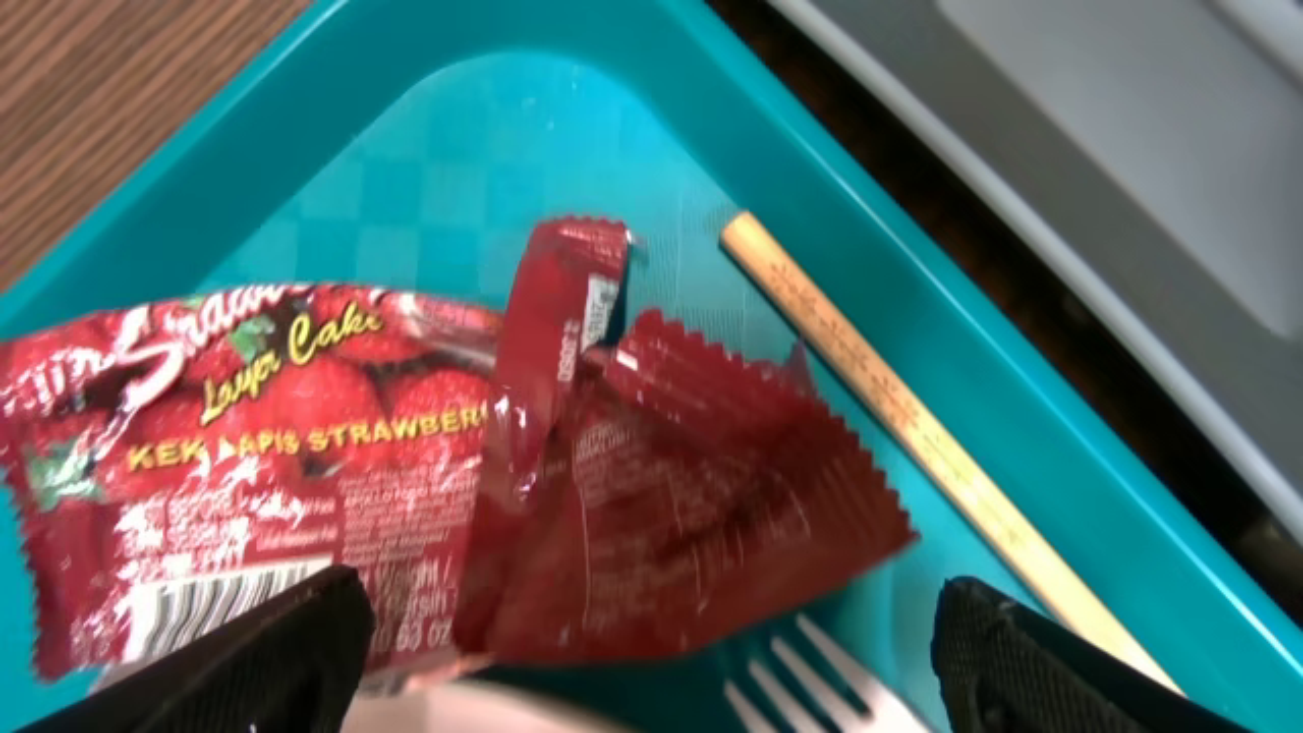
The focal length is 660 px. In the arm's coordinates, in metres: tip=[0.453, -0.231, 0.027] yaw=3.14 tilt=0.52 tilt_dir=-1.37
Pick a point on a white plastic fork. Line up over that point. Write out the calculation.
White plastic fork: pixel (843, 662)
Spot straight below the gripper: (647, 602)
Error right in the picture ≈ 0.032 m
Error up in the picture ≈ -0.016 m
Picture right, in the arm's axes = (cos(yaw), sin(yaw)) = (cos(3.14), sin(3.14)) = (-1.000, 0.002)
Picture up, in the arm's axes = (-sin(yaw), cos(yaw)) = (-0.002, -1.000)
Move = error right × picture right + error up × picture up = 0.032 × (-1.000, 0.002) + (-0.016) × (-0.002, -1.000) = (-0.032, 0.016) m
Target = tip + move = (0.453, -0.231) + (-0.032, 0.016) = (0.421, -0.215) m
Distance to move = √((-0.032)² + 0.016²) = 0.036 m
Lined up before moving (within 0.02 m)? 0.036 ≥ 0.02, so no
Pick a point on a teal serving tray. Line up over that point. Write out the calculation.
Teal serving tray: pixel (428, 123)
Spot straight below the gripper: (647, 602)
Error right in the picture ≈ -0.046 m
Error up in the picture ≈ 0.082 m
Picture right, in the arm's axes = (cos(yaw), sin(yaw)) = (cos(3.14), sin(3.14)) = (-1.000, 0.002)
Picture up, in the arm's axes = (-sin(yaw), cos(yaw)) = (-0.002, -1.000)
Move = error right × picture right + error up × picture up = -0.046 × (-1.000, 0.002) + 0.082 × (-0.002, -1.000) = (0.046, -0.082) m
Target = tip + move = (0.453, -0.231) + (0.046, -0.082) = (0.499, -0.313) m
Distance to move = √(0.046² + (-0.082)²) = 0.094 m
Lined up before moving (within 0.02 m)? 0.094 ≥ 0.02, so no
